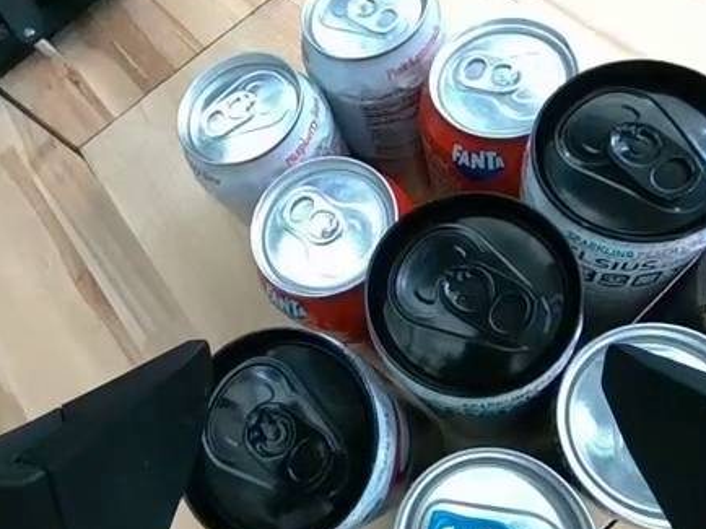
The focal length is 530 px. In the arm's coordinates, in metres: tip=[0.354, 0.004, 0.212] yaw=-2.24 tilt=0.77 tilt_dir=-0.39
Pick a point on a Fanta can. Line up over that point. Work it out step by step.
Fanta can: pixel (501, 78)
Going straight down, the gripper lands at: (438, 380)
Error right in the image ≈ 0.023 m
Error up in the image ≈ 0.114 m
Image right, in the arm's axes = (cos(yaw), sin(yaw)) = (cos(-2.24), sin(-2.24)) = (-0.620, -0.784)
Image up, in the arm's axes = (-sin(yaw), cos(yaw)) = (0.784, -0.620)
Move = error right × image right + error up × image up = 0.023 × (-0.620, -0.784) + 0.114 × (0.784, -0.620) = (0.075, -0.089) m
New position = tip + move = (0.354, 0.004) + (0.075, -0.089) = (0.429, -0.085) m
Length of the move = √(0.075² + (-0.089)²) = 0.116 m
Lined up before moving (within 0.02 m)? 0.116 ≥ 0.02, so no
